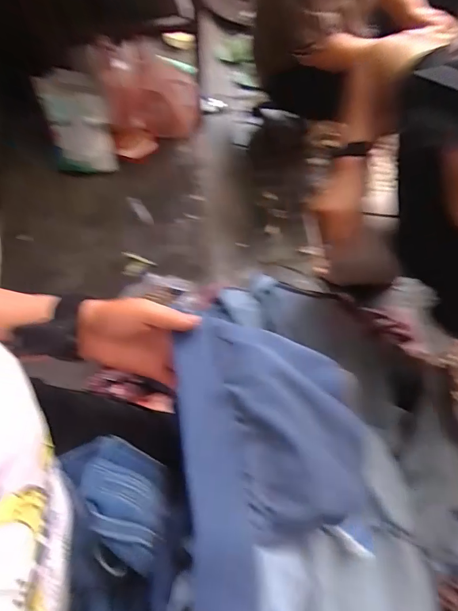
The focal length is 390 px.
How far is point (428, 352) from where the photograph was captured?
1011mm

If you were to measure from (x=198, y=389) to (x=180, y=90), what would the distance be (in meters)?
0.952

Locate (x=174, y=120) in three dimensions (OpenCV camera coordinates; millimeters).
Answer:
(-156, -527, 1116)

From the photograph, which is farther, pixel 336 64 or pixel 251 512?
pixel 336 64

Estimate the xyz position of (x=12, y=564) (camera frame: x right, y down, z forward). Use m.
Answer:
(-0.131, 0.157, 0.237)

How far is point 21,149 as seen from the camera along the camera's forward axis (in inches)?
41.35

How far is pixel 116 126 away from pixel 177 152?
18.6 cm

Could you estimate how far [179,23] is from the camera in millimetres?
1019

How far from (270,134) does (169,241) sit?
521 mm

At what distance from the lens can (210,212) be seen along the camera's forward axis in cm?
110.6

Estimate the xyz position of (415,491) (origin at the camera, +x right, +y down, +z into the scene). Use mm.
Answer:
(280, 278, 588)

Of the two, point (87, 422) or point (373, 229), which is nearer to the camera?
point (87, 422)

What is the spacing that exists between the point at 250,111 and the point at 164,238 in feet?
1.863

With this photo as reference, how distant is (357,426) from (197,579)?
20.1 centimetres

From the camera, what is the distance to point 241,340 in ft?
1.208

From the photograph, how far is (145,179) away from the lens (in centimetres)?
113.1

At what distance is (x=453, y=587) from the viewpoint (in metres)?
0.806

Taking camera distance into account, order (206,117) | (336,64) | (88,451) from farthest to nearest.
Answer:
(206,117) > (336,64) > (88,451)

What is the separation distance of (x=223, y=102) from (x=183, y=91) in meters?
0.266

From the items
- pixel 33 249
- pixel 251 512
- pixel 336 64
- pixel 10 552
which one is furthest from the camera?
pixel 33 249

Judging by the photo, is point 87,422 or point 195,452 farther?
point 87,422

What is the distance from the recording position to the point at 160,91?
1.046 m

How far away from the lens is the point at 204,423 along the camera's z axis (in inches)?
13.51
